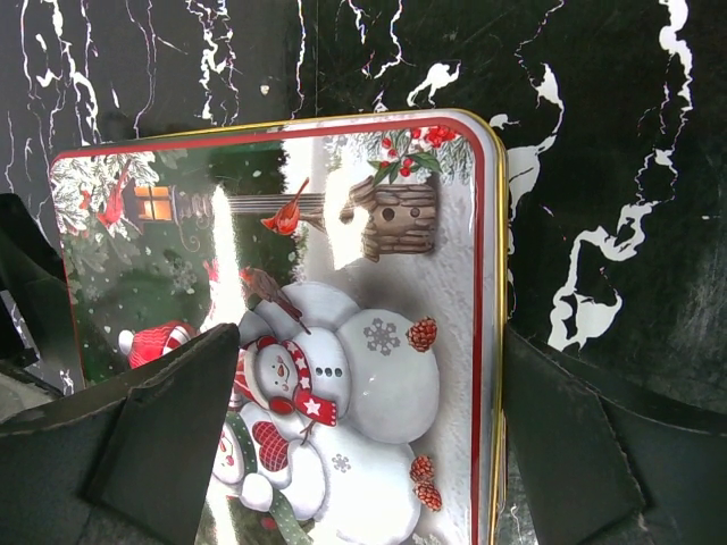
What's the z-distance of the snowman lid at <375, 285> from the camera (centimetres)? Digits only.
12.8

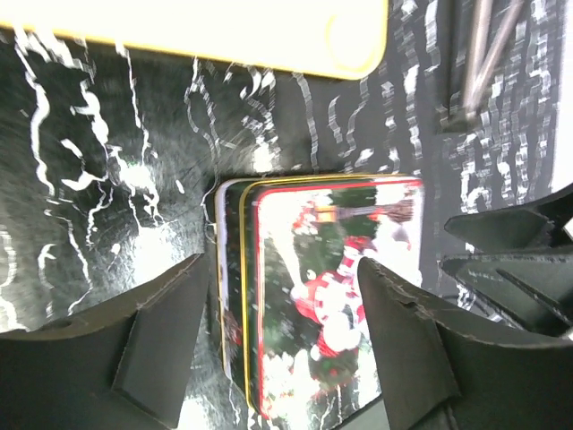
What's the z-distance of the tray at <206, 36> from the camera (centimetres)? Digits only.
23.7

